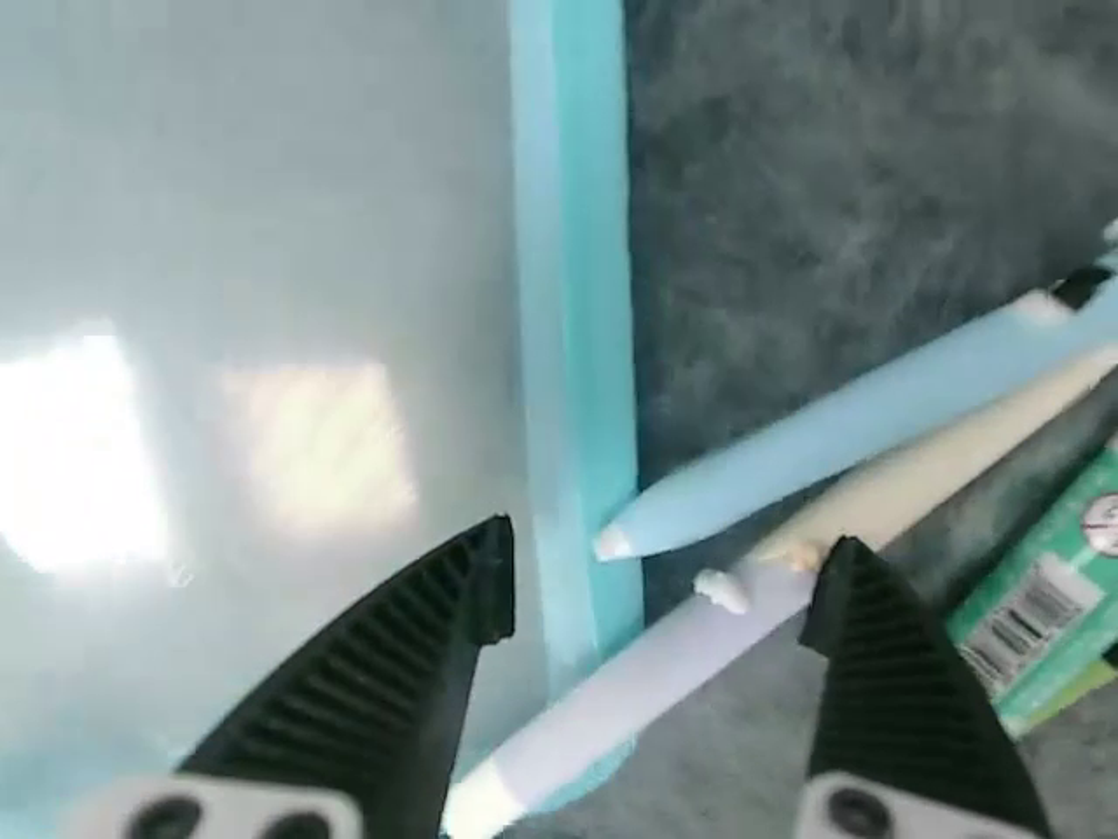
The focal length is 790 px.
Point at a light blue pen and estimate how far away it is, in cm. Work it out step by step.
Pixel: (991, 357)
Endpoints: (848, 384), (881, 451)
Span in the image = sqrt((881 - 848)**2 + (451 - 384)**2) = 75 px
Physical span ~ 1.2 cm
Depth = focal length * physical span / span in the image = 790 * 1.2 / 75 = 12.6 cm
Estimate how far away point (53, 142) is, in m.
0.125
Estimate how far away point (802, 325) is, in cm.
13.0
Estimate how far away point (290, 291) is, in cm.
13.1
